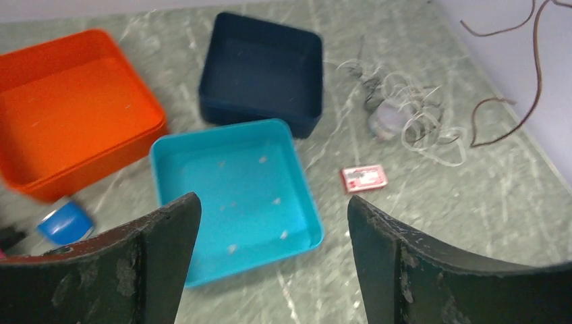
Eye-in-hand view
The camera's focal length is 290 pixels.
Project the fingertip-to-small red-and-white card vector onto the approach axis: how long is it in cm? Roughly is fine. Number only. 19
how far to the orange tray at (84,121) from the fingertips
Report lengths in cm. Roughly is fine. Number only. 38
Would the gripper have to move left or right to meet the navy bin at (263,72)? left
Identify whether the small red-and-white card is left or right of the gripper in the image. right
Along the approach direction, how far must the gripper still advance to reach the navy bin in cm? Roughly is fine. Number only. 37
